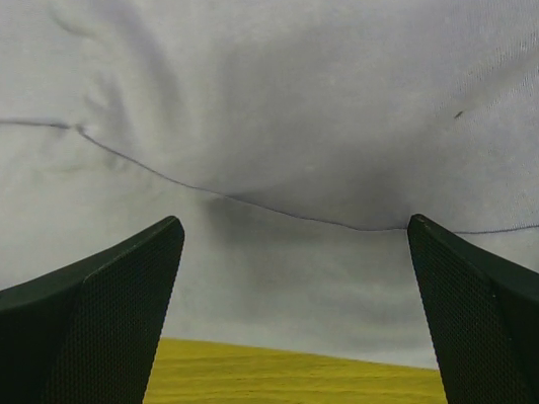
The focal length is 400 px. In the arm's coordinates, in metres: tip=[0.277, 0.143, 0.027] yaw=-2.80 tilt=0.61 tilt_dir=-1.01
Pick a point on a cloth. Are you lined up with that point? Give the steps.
Cloth: at (291, 90)
Spot straight below the gripper: (299, 211)
Gap right in the image: about -0.003 m
Gap up in the image: about 0.049 m
Image right, in the arm's axes = (cos(yaw), sin(yaw)) = (cos(-2.80), sin(-2.80)) = (-0.942, -0.335)
Image up, in the arm's axes = (-sin(yaw), cos(yaw)) = (0.335, -0.942)
Move = gap right * image right + gap up * image up = -0.003 * (-0.942, -0.335) + 0.049 * (0.335, -0.942) = (0.019, -0.045) m
New position = tip + move = (0.277, 0.143) + (0.019, -0.045) = (0.296, 0.098) m
Length of the move = sqrt(0.019^2 + (-0.045)^2) = 0.049 m
Lined up (within 0.02 m)? 0.049 >= 0.02, so no
